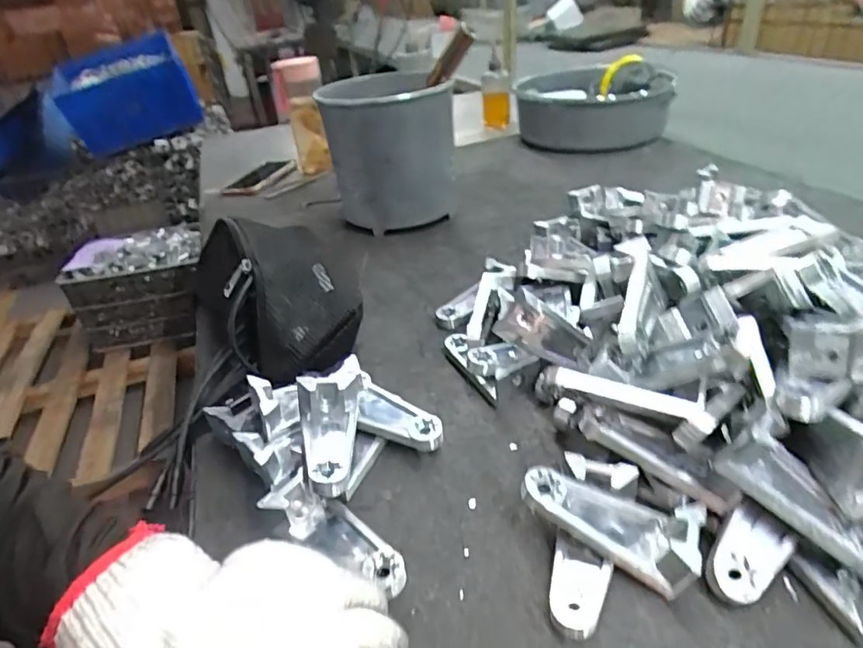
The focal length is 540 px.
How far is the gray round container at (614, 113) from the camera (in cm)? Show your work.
Endpoints: (519, 125), (676, 91)
True size ≈ 30.1 cm
Size in the image = √((676 - 519)² + (125 - 91)²) = 161 px
Depth = focal length × true size / size in the image = 540 × 30.1 / 161 = 101.0 cm
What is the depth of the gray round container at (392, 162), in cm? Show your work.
Endpoints: (379, 73), (379, 235)
True size ≈ 21.6 cm
Size in the image = 235 - 73 = 162 px
Depth = focal length × true size / size in the image = 540 × 21.6 / 162 = 72.0 cm
